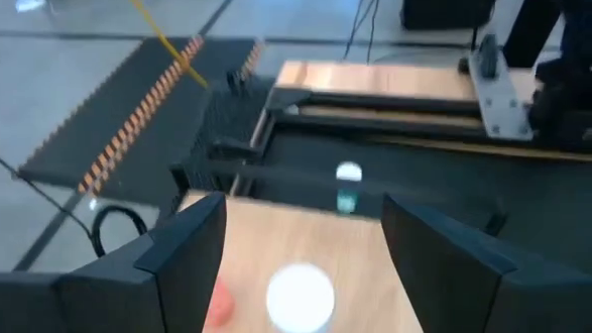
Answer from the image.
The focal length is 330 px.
Relative to the end effector, the pink bottle near (219,306) falls on the left.
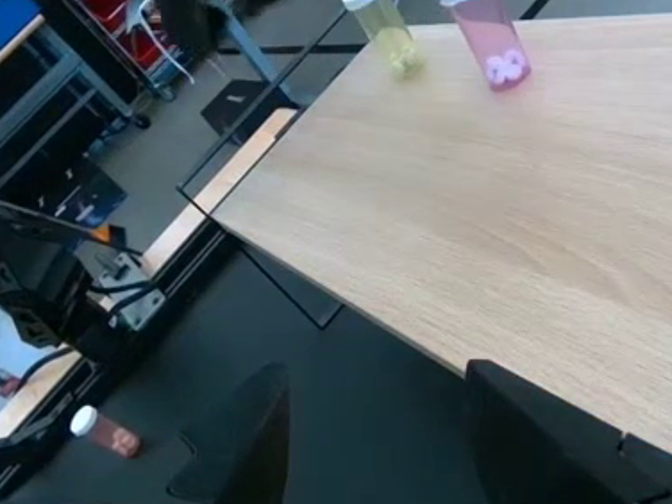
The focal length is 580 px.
Relative to the end effector, the yellow bottle near (376,16) falls on the right.
